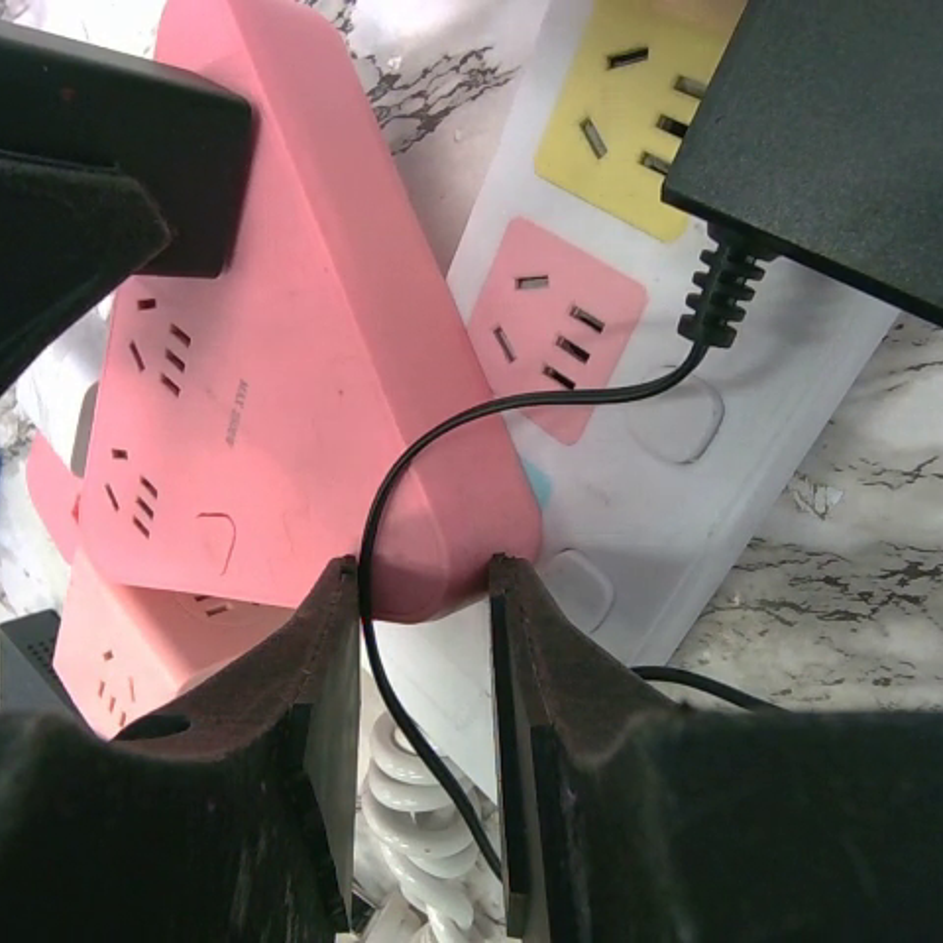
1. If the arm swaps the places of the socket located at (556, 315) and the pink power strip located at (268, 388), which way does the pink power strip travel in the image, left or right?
Right
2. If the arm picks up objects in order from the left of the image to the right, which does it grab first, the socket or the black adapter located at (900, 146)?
The socket
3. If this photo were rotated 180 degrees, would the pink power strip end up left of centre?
No
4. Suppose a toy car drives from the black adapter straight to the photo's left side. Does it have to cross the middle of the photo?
Yes
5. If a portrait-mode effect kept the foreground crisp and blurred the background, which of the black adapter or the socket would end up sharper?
The black adapter
